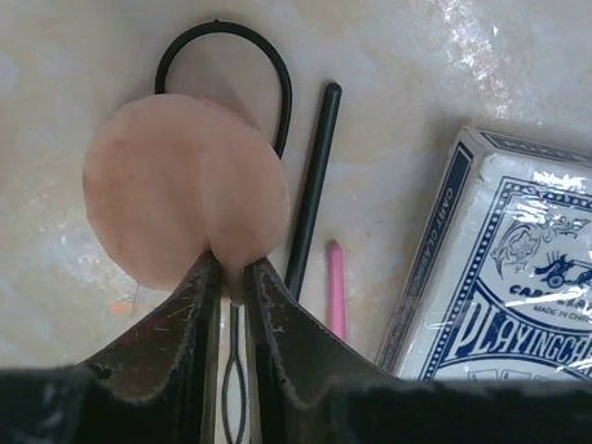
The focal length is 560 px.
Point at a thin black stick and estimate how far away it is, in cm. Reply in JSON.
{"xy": [314, 181], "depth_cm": 14.5}
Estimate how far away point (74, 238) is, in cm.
16.0
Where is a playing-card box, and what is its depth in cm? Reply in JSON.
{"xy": [579, 259], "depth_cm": 12.9}
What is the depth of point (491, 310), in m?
0.136
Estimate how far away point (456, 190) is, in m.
0.130
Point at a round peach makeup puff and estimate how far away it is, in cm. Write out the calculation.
Pixel: (185, 188)
Endpoints: (86, 214), (278, 159)
Size in the image = sqrt((278 - 86)^2 + (214 - 159)^2) = 200 px
Real size ≈ 5.1 cm
Depth = focal length * real size / size in the image = 560 * 5.1 / 200 = 14.3 cm
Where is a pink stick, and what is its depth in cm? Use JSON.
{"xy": [335, 285], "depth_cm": 15.7}
